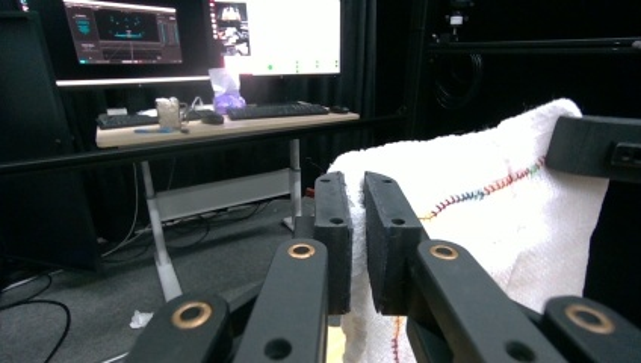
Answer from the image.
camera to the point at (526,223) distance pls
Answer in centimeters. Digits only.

13.0

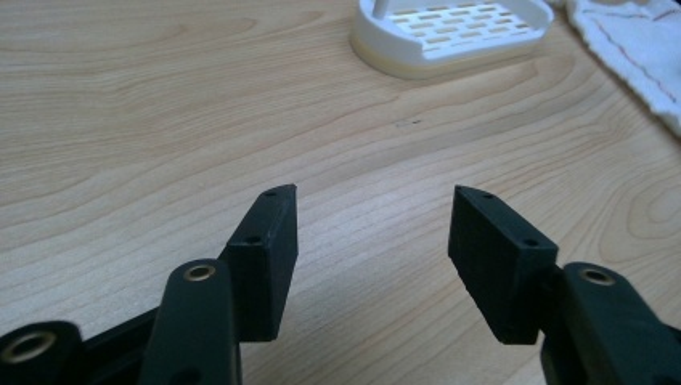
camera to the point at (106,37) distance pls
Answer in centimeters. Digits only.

18.6

